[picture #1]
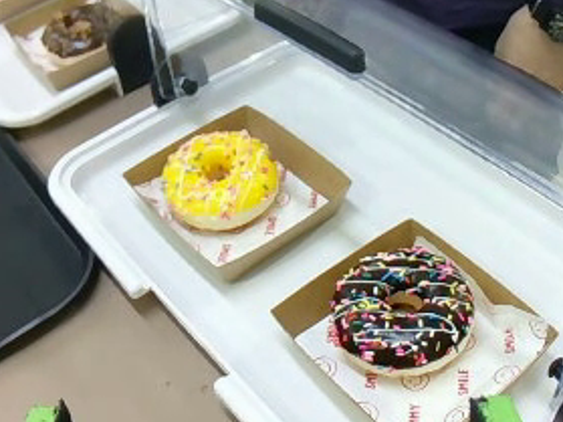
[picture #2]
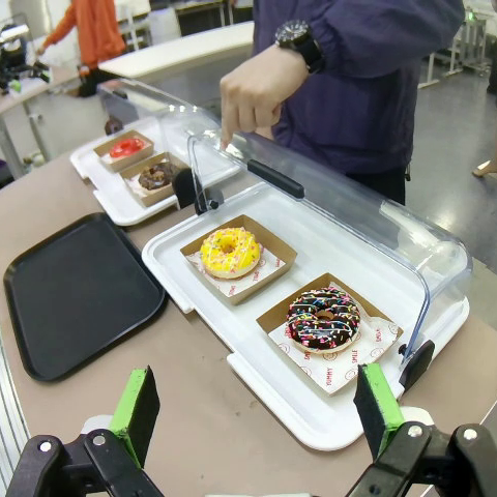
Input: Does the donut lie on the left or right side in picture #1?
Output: right
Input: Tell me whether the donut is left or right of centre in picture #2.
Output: right
